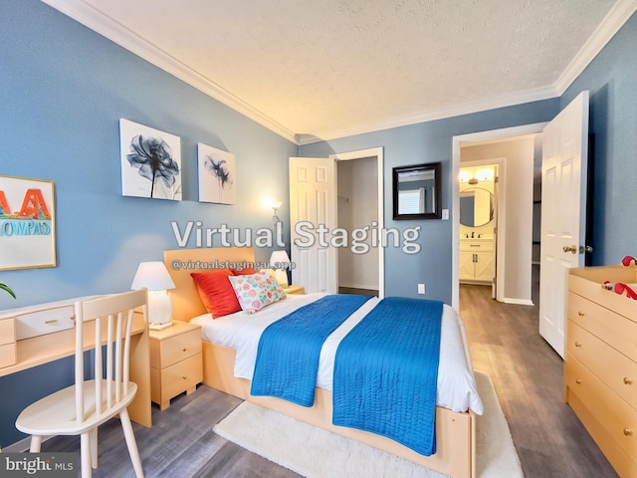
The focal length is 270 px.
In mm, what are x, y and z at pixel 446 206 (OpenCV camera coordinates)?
(1590, -402, 3355)

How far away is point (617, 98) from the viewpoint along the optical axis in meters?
1.95

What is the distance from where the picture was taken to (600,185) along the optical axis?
2188 mm

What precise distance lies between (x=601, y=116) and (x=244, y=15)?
9.27 feet

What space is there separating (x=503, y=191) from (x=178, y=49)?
4717 millimetres

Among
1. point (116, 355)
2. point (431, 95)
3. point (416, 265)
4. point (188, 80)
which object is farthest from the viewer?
point (416, 265)

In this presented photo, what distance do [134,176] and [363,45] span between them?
2.03 m

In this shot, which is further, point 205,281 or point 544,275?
point 544,275

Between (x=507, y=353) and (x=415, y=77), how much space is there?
277 centimetres

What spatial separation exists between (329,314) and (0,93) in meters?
2.33

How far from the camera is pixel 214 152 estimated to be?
268 cm

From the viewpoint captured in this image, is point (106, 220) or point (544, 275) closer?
point (106, 220)

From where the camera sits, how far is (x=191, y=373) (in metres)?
1.98

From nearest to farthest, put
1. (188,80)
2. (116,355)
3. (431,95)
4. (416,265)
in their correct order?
(116,355), (188,80), (431,95), (416,265)

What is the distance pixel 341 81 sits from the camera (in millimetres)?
2631

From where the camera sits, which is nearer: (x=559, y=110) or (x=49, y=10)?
(x=49, y=10)

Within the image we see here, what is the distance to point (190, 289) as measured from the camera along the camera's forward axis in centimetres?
242

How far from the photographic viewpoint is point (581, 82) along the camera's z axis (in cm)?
238

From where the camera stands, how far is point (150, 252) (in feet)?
7.13

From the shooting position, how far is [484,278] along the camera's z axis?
544 centimetres

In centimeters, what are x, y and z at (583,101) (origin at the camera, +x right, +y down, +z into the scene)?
(207, -107, 210)

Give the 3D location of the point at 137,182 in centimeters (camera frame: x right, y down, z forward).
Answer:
(-136, -42, 203)

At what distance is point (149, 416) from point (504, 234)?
4965mm
